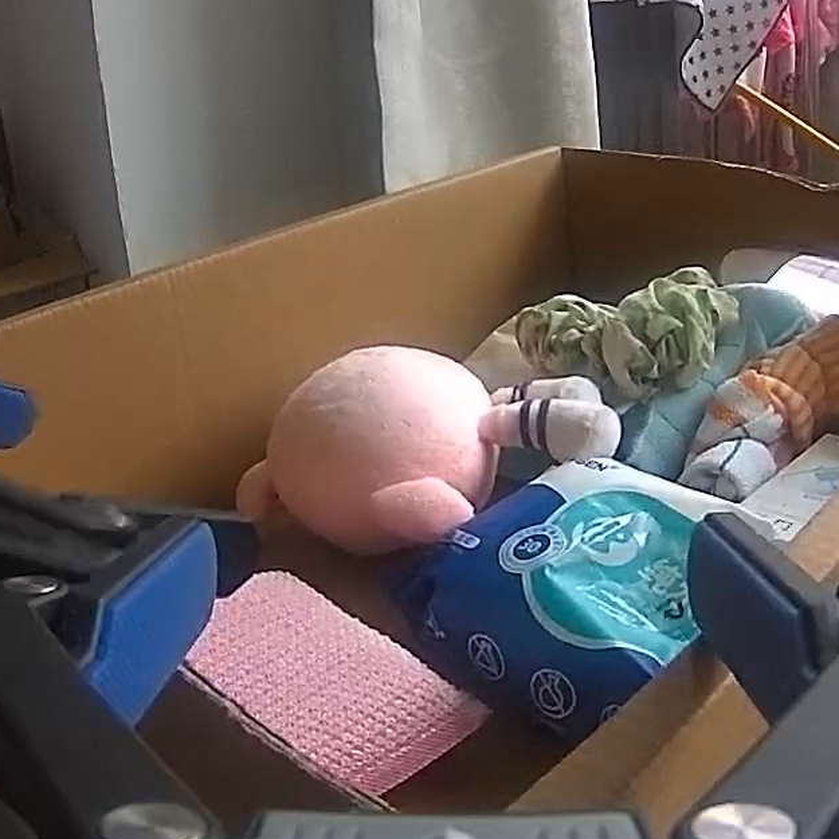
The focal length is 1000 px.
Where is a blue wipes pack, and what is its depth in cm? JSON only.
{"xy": [549, 606], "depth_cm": 29.5}
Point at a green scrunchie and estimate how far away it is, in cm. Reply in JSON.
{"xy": [646, 345], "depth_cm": 42.0}
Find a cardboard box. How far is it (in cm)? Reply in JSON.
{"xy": [161, 375], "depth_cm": 38.9}
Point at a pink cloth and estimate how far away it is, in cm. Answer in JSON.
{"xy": [310, 671], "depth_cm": 32.4}
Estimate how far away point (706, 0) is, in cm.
137.5
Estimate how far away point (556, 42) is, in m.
1.063
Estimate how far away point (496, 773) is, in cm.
29.8
